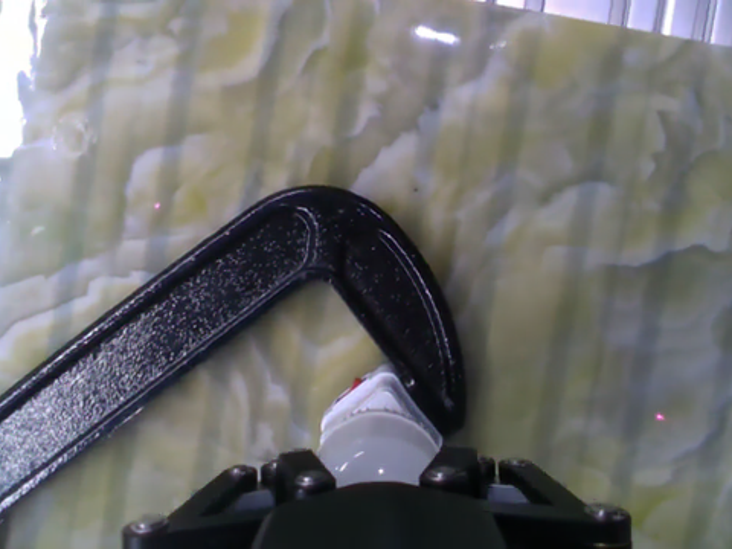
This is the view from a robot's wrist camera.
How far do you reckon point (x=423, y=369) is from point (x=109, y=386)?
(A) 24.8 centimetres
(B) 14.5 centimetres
(B) 14.5 centimetres
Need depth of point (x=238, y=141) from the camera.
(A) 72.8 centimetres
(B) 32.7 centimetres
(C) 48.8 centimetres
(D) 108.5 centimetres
(B) 32.7 centimetres
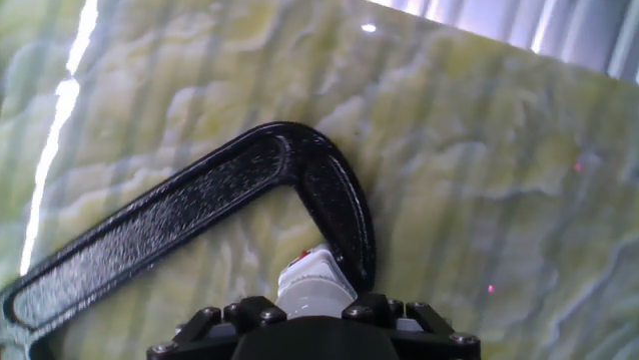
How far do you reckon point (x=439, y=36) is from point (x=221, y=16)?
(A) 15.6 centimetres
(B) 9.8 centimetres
(A) 15.6 centimetres
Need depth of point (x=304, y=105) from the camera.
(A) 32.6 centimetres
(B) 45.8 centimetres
(A) 32.6 centimetres
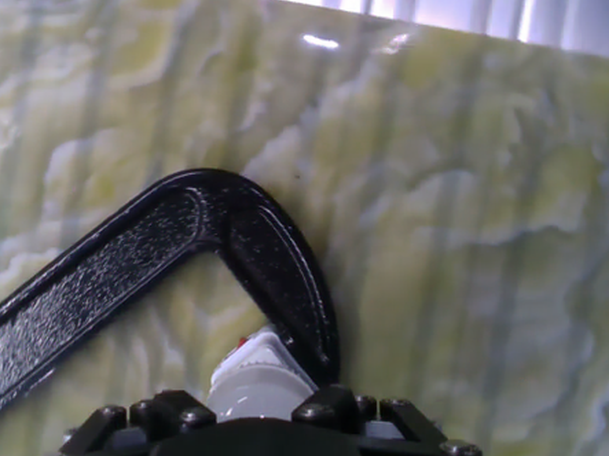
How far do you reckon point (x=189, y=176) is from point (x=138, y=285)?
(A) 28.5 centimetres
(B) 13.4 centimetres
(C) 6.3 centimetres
(C) 6.3 centimetres
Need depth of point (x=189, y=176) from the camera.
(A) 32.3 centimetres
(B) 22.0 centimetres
(A) 32.3 centimetres
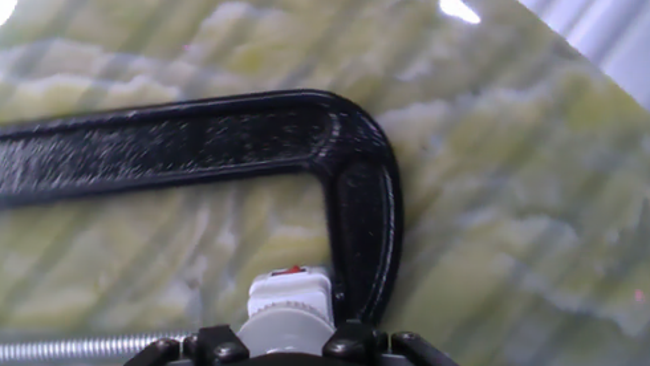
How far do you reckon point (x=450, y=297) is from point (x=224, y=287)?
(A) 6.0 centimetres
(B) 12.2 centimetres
(B) 12.2 centimetres
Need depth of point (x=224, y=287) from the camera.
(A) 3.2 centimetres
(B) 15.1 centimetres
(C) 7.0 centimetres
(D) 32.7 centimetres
(D) 32.7 centimetres
